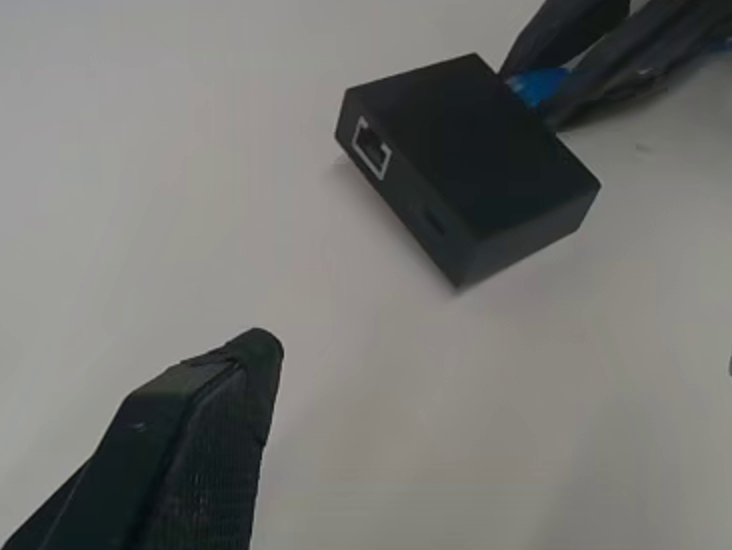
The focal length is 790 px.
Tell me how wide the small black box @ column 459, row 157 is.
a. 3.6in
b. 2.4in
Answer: b
